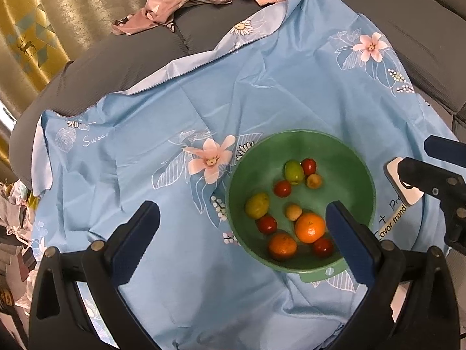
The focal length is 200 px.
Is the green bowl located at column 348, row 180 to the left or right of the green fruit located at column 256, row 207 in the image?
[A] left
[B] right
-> B
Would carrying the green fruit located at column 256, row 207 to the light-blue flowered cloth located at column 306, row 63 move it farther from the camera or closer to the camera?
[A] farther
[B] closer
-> A
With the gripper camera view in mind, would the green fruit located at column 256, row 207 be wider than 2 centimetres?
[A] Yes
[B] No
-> A
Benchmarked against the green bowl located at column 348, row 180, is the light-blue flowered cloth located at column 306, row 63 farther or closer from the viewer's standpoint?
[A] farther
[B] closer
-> A
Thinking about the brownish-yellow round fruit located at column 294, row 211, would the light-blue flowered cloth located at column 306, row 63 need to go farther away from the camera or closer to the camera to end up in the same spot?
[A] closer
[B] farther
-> A
